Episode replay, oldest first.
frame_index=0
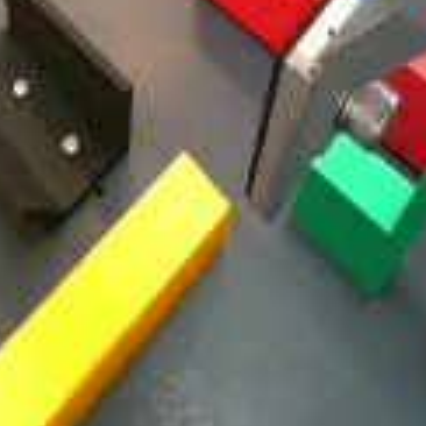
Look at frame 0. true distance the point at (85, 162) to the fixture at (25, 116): 0.049 m
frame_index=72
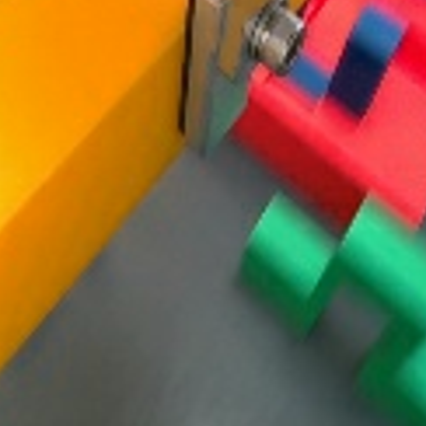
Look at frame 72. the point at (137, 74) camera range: 0.126 m
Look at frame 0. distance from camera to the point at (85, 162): 0.338 m
